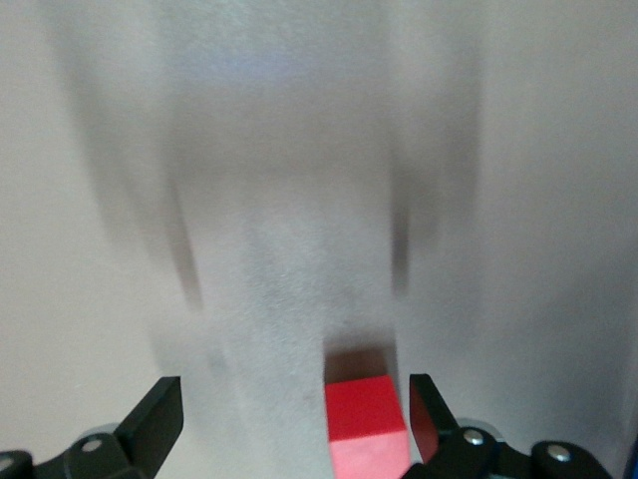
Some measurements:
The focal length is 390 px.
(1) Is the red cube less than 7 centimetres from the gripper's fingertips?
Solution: Yes
